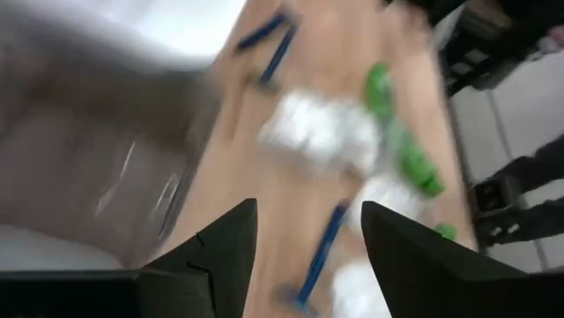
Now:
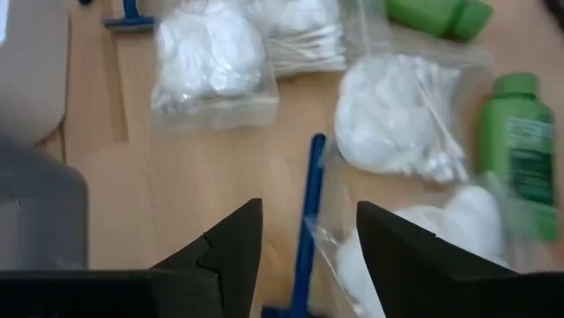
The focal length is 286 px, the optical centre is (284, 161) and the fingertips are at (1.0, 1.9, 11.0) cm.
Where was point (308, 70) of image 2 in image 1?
[351, 171]
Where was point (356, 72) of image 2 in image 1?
[376, 185]
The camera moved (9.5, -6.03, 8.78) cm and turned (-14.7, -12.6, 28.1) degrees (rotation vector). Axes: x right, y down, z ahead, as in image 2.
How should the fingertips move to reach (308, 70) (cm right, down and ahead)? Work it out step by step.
Match in image 1: (351, 171)
Lens distortion: small
Without the rotation = (351, 171) rotated by (14.7, 12.6, -28.1) degrees = (401, 43)
Disparity in x = 401 - 308 = 93 px
Pixels from centre = 401 - 284 = 117 px
Depth = (focal length · move right - pixels from centre · move ahead) / disparity = (286 · 9.5 - 117 · 8.78) / 93 = (2717 - 1027.26) / 93 = 1689.74 / 93 = 18.2 cm
Right of the camera = (x - centre x) · depth / focal length = (308 - 284) · 18.2 / 286 = 1.5 cm
Down from the camera = (y - centre y) · depth / focal length = (70 - 161) · 18.2 / 286 = -5.8 cm
From the fingertips = (right, down, depth) - fingertips = (1.5, -5.8, 18.2) - (1.0, 1.9, 11.0) = (0.5, -7.7, 7.2) cm
Would the fingertips close on that exact spot? no
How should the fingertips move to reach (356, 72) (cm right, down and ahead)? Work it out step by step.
Match in image 1: (376, 185)
Lens distortion: small
Without the rotation = (376, 185) rotated by (14.7, 12.6, -28.1) degrees = (436, 42)
Disparity in x = 436 - 356 = 80 px
Pixels from centre = 436 - 284 = 152 px
Depth = (focal length · move right - pixels from centre · move ahead) / disparity = (286 · 9.5 - 152 · 8.78) / 80 = (2717 - 1334.56) / 80 = 1382.44 / 80 = 17.3 cm
Right of the camera = (x - centre x) · depth / focal length = (356 - 284) · 17.3 / 286 = 4.4 cm
Down from the camera = (y - centre y) · depth / focal length = (72 - 161) · 17.3 / 286 = -5.4 cm
From the fingertips = (right, down, depth) - fingertips = (4.4, -5.4, 17.3) - (1.0, 1.9, 11.0) = (3.4, -7.3, 6.3) cm
Would the fingertips close on that exact spot? no
